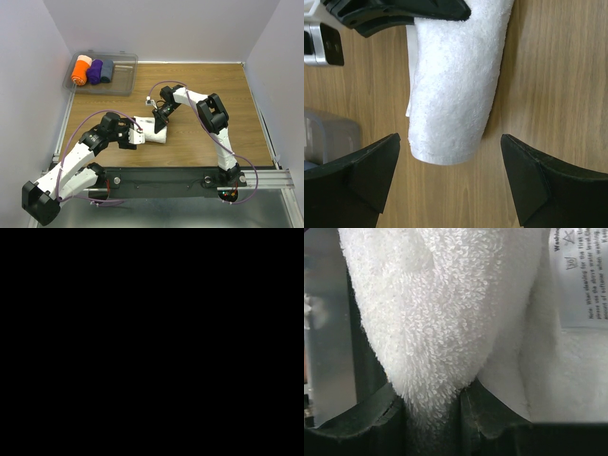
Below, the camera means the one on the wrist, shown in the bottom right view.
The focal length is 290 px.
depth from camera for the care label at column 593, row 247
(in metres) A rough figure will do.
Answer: around 0.10 m
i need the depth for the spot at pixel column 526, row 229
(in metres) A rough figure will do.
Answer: around 0.10 m
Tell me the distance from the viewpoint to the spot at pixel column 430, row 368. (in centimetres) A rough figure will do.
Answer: around 9 cm
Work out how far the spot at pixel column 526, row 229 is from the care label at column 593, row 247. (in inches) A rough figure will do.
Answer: around 1 in
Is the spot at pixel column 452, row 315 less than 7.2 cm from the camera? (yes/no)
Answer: no
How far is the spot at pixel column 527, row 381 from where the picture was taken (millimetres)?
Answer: around 138 mm
